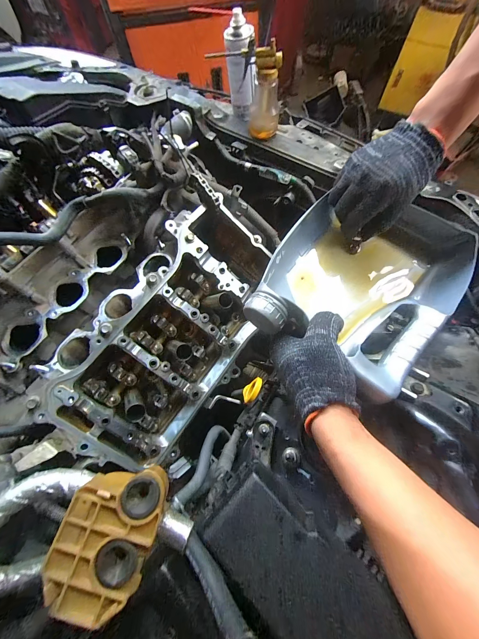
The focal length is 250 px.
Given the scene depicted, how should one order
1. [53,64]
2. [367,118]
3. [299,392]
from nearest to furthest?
[299,392] → [53,64] → [367,118]

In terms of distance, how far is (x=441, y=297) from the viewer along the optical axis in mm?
319

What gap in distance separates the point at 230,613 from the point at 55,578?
0.366 feet

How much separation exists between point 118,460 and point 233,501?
255mm

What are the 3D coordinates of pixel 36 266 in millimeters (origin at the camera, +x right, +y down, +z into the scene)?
(-368, -96, 447)

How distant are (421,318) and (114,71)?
101.0 centimetres

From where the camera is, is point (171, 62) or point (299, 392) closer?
point (299, 392)

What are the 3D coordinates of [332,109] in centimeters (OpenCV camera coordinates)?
(65.8, -147.9, 173.9)

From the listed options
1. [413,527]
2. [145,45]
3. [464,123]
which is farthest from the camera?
[145,45]

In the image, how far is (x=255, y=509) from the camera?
18.7cm

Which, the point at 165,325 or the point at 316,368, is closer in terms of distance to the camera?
the point at 316,368

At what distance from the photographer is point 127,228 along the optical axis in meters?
0.520

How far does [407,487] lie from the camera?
0.638ft

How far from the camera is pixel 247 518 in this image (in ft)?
0.605

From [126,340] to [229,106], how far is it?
27.49 inches

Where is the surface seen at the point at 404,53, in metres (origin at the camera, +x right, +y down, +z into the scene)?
(0.940, -1.518, 1.408)

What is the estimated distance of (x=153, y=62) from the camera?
1.125m

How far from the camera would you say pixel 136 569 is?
167 mm

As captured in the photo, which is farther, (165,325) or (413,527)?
(165,325)

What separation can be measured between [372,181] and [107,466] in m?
0.526

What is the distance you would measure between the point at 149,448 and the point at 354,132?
2178mm

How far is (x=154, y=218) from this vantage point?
1.641ft

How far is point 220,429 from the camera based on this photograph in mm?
341
